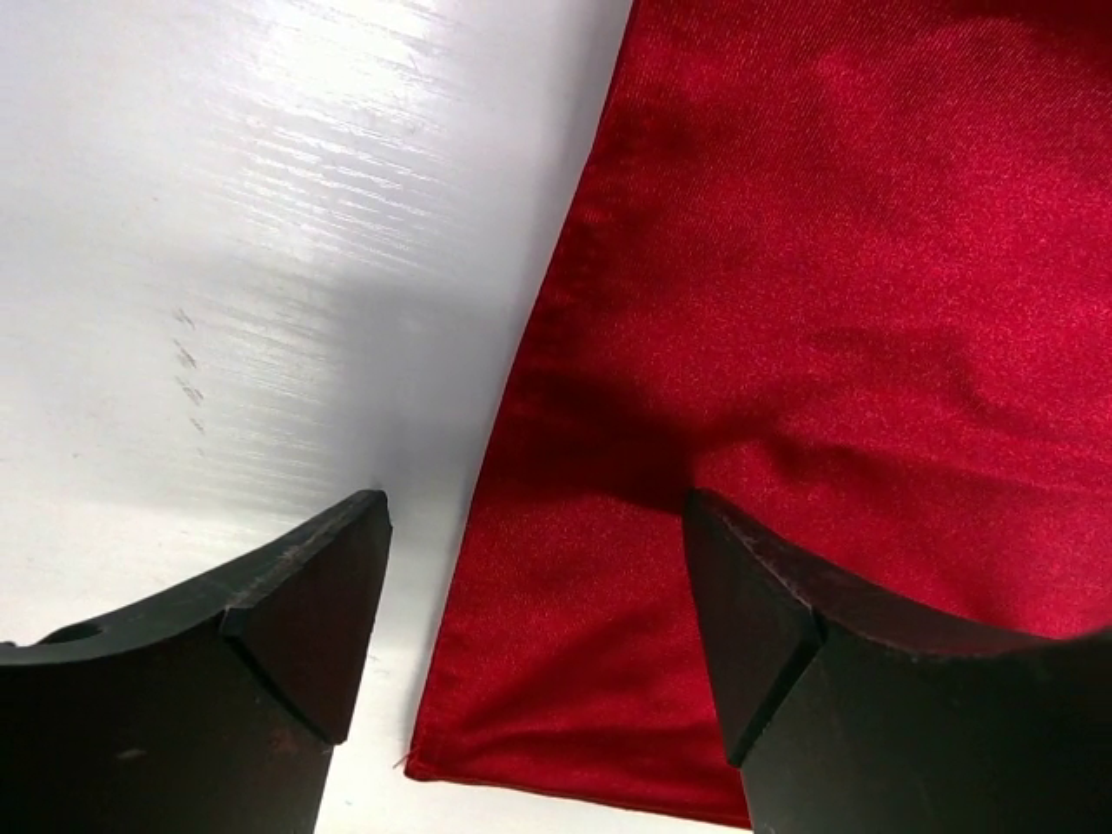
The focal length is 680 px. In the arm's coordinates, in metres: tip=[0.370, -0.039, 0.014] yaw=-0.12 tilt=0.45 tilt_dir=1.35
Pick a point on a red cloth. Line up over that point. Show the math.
Red cloth: at (824, 304)
Spot straight below the gripper: (534, 491)
Gap right in the picture ≈ 0.059 m
Gap up in the picture ≈ 0.042 m
Picture right, in the arm's axes = (cos(yaw), sin(yaw)) = (cos(-0.12), sin(-0.12)) = (0.993, -0.120)
Picture up, in the arm's axes = (-sin(yaw), cos(yaw)) = (0.120, 0.993)
Move = gap right * picture right + gap up * picture up = 0.059 * (0.993, -0.120) + 0.042 * (0.120, 0.993) = (0.064, 0.035) m
Goal = tip + move = (0.370, -0.039) + (0.064, 0.035) = (0.434, -0.004) m
Distance to move = sqrt(0.064^2 + 0.035^2) = 0.073 m
Lined up to begin with (within 0.02 m)? 0.073 >= 0.02, so no
